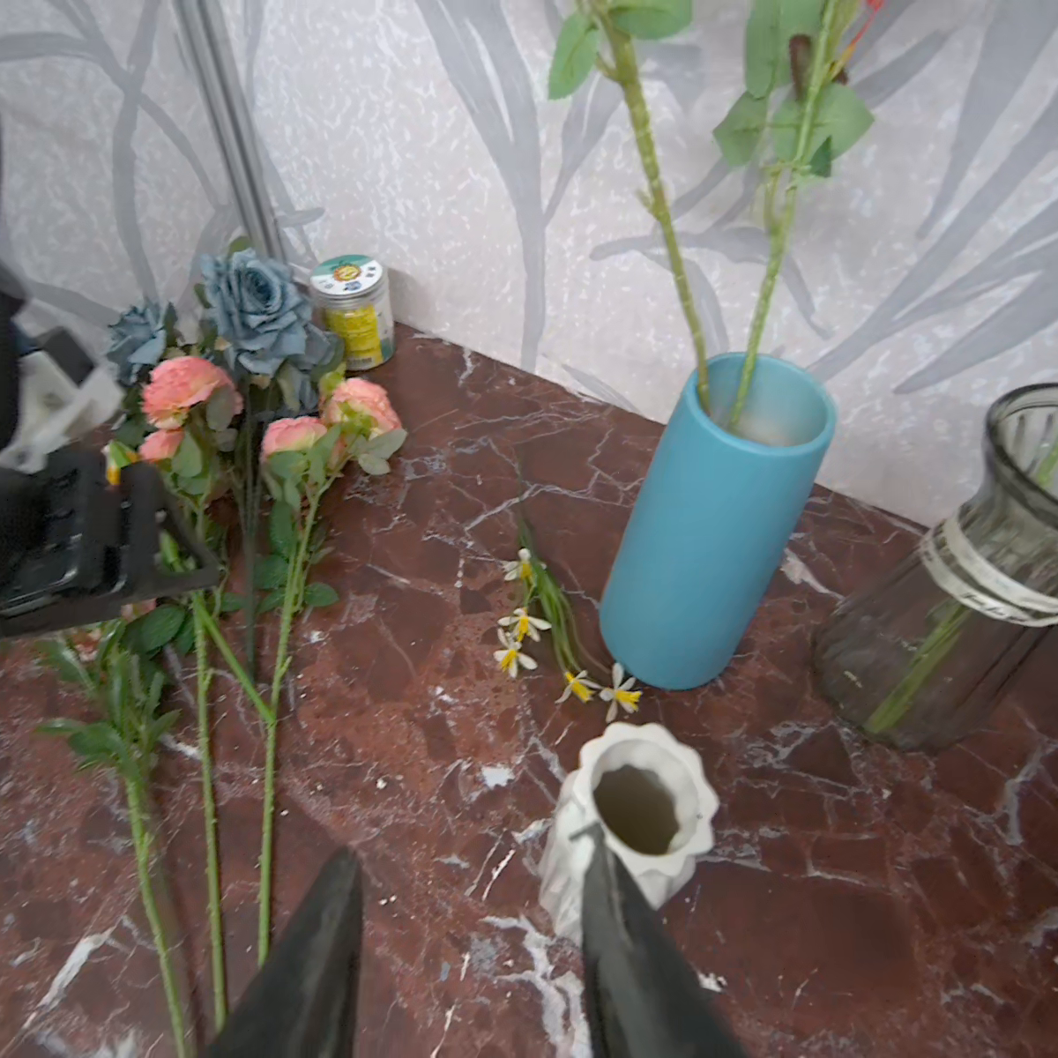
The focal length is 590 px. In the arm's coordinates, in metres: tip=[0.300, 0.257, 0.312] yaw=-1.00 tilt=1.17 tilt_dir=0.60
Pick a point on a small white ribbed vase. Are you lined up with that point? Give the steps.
Small white ribbed vase: at (635, 805)
Where the gripper would land if it went straight down: (507, 1019)
Gap right in the picture ≈ 0.060 m
Gap up in the picture ≈ 0.060 m
Picture right, in the arm's axes = (cos(yaw), sin(yaw)) = (cos(-1.00), sin(-1.00)) = (0.540, -0.841)
Picture up, in the arm's axes = (-sin(yaw), cos(yaw)) = (0.841, 0.540)
Move = gap right × picture right + gap up × picture up = 0.060 × (0.540, -0.841) + 0.060 × (0.841, 0.540) = (0.083, -0.018) m
Target = tip + move = (0.300, 0.257) + (0.083, -0.018) = (0.383, 0.239) m
Length of the move = √(0.083² + (-0.018)²) = 0.085 m
Lined up (within 0.02 m)? 0.085 ≥ 0.02, so no
